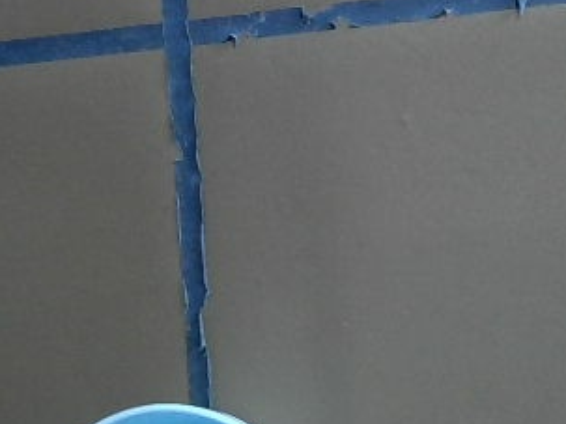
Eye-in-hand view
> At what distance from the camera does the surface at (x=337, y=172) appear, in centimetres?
~31.3 centimetres
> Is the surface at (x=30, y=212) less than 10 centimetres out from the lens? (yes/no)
no
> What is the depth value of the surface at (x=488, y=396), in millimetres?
~302 millimetres
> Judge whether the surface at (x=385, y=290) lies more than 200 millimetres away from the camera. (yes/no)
yes
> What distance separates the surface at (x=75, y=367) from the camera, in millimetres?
~308 millimetres
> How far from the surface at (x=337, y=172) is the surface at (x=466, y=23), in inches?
~2.8 inches
